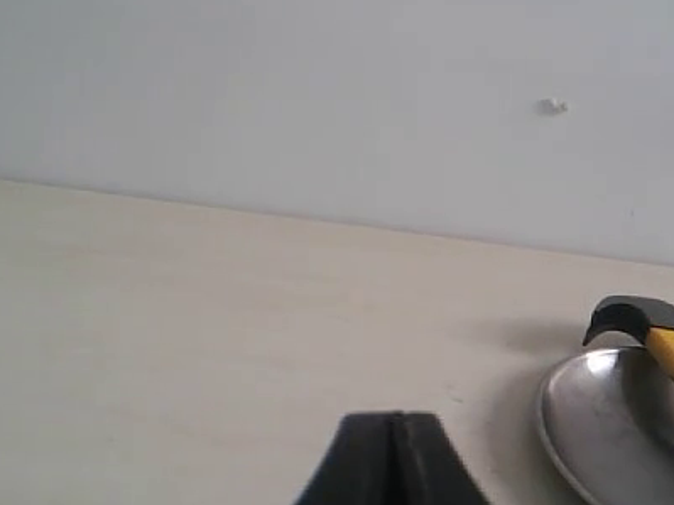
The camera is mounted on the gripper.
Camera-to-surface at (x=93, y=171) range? roughly 676mm
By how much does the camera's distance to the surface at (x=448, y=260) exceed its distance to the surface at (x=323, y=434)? roughly 209mm
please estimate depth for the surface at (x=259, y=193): roughly 680mm
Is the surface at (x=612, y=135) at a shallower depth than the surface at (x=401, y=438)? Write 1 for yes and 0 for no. 0
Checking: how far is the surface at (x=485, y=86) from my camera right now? roughly 630mm
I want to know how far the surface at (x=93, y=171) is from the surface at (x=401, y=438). roughly 612mm
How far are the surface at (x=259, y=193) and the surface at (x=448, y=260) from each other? roughly 163mm
